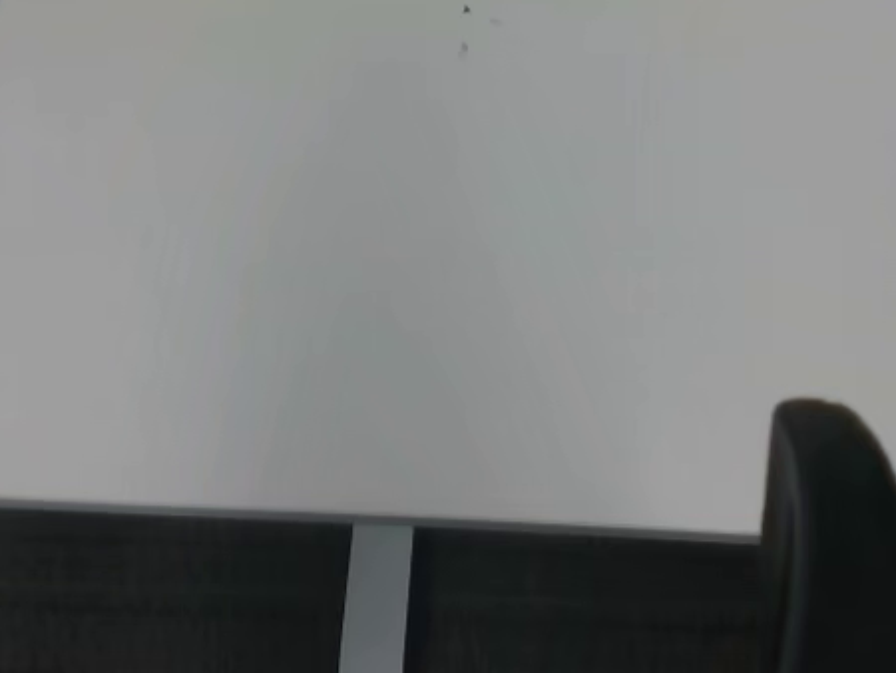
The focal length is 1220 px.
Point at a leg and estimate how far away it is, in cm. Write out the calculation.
Pixel: (375, 594)
Edge pixels: (346, 597), (407, 601)
Span in the image = sqrt((407 - 346)^2 + (601 - 597)^2) = 61 px
Real span ≈ 6.4 cm
Depth = focal length * real span / span in the image = 1220 * 6.4 / 61 = 128.0 cm
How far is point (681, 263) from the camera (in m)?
0.510
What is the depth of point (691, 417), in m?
0.481
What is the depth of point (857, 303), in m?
0.502
